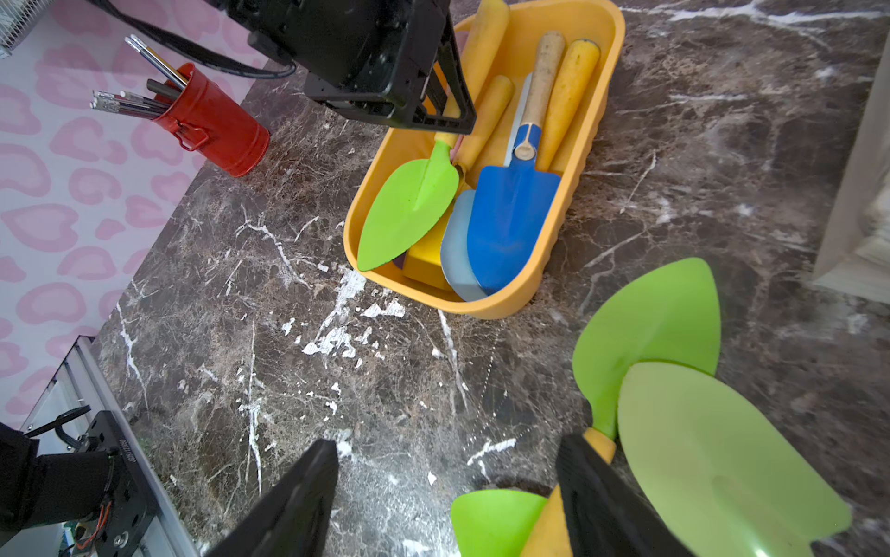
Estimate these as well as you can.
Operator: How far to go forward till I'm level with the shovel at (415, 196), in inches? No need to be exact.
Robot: 8 inches
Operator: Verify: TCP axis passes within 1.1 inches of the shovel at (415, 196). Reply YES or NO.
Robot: NO
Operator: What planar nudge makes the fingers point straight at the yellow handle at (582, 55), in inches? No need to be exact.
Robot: 4 inches to the right, then 5 inches up
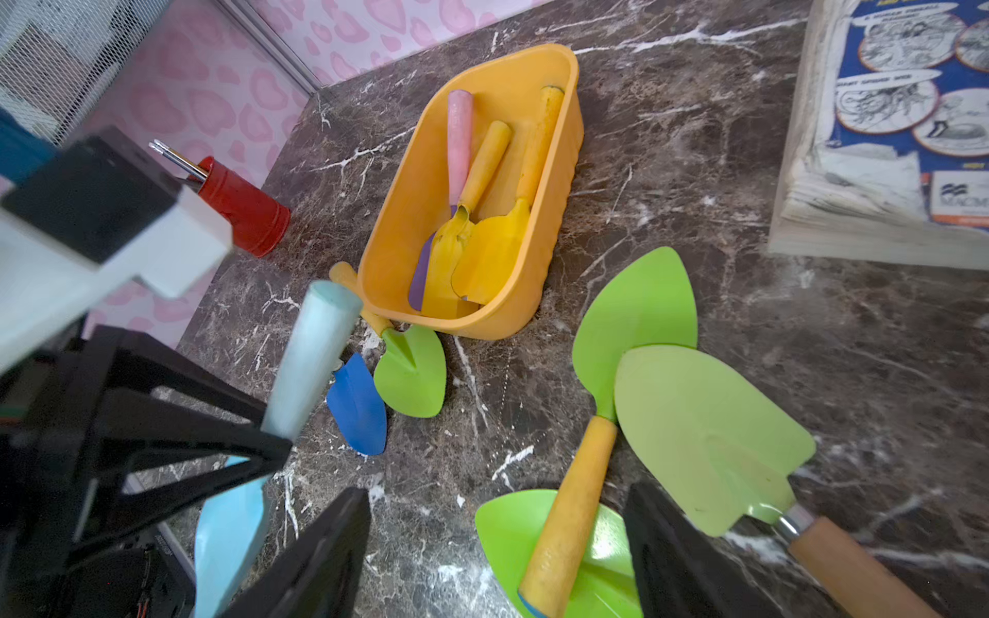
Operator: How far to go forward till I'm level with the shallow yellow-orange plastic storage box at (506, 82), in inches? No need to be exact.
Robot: 13 inches
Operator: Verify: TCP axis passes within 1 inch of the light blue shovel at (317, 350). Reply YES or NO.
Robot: NO
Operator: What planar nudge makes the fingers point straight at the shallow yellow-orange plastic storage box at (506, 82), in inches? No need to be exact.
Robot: 0 inches to the right, then 5 inches up
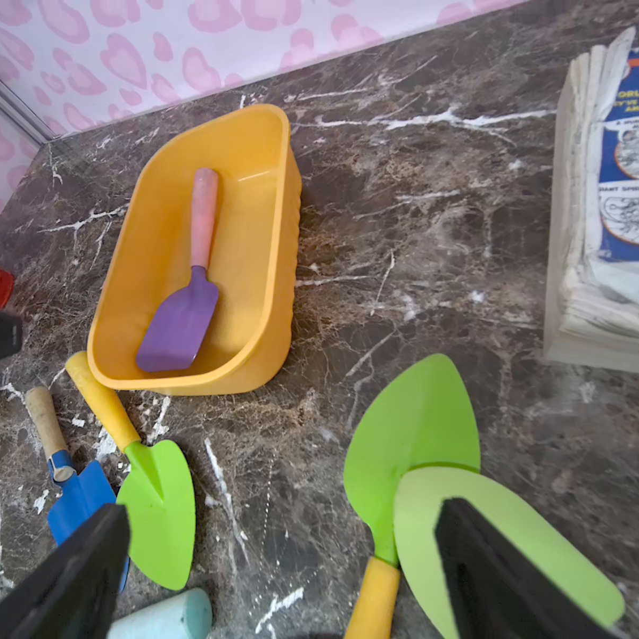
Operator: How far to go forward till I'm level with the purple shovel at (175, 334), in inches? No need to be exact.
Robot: 8 inches
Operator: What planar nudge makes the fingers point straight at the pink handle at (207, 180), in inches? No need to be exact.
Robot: 3 inches to the left, then 2 inches up
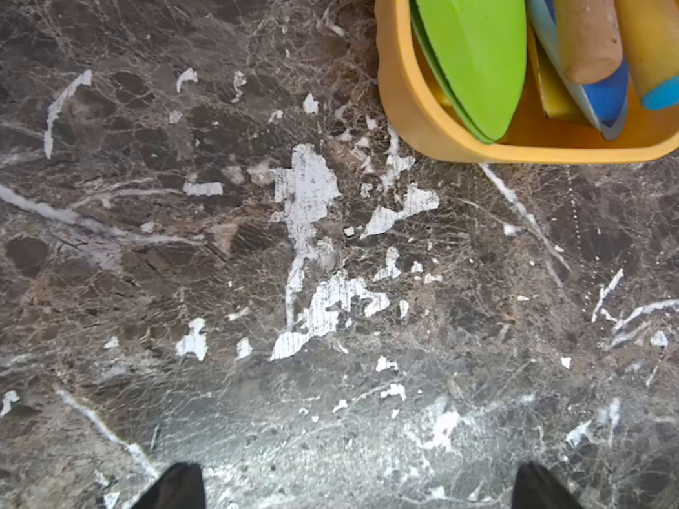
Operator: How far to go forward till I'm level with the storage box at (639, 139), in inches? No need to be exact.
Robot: 6 inches
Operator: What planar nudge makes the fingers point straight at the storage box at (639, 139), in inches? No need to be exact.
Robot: 5 inches to the right, then 1 inch up
